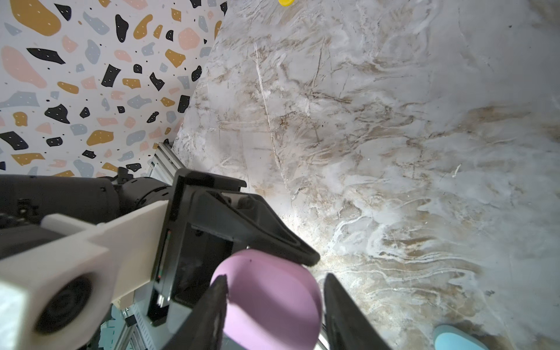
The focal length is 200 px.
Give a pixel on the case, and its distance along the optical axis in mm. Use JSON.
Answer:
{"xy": [273, 302], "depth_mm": 93}

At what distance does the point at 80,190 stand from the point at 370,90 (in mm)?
387

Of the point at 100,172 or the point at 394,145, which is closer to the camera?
the point at 394,145

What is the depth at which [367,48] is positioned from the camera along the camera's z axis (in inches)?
13.37

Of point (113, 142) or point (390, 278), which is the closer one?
point (390, 278)

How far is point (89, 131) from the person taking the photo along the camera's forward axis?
0.517 meters

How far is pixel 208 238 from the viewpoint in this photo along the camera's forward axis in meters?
0.137

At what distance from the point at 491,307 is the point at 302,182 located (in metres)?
0.291

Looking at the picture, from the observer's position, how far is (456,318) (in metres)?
0.256

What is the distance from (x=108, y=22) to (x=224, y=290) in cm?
62.7

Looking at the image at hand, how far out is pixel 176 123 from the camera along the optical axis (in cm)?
66.8

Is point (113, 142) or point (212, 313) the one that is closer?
point (212, 313)

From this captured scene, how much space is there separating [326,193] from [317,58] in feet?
0.815

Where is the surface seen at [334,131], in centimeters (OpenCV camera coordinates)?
(10.6, -7.1, 35.8)

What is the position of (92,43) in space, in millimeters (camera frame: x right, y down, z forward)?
(-416, -277, 442)

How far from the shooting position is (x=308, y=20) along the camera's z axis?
0.403 metres

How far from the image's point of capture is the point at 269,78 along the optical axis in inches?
17.44

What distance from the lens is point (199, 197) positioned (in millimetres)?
122
